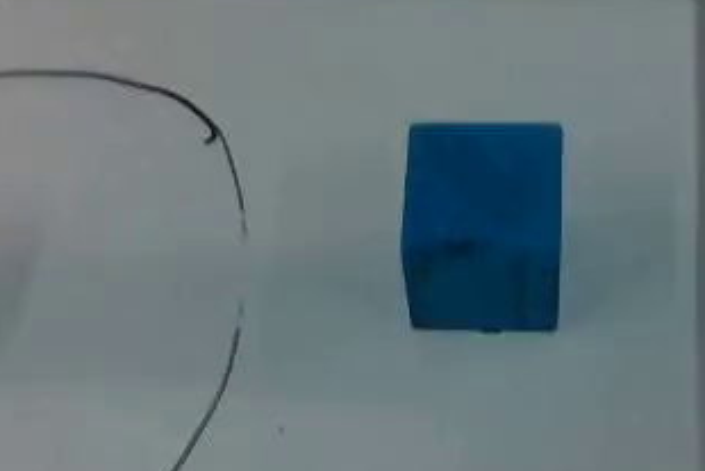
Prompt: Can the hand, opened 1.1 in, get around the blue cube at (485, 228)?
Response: No.

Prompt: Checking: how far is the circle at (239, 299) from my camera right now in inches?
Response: Approx. 18.5 in.

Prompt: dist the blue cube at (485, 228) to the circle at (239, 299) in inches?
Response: Approx. 4.0 in.

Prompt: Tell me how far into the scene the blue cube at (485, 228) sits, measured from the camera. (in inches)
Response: Approx. 16.4 in.

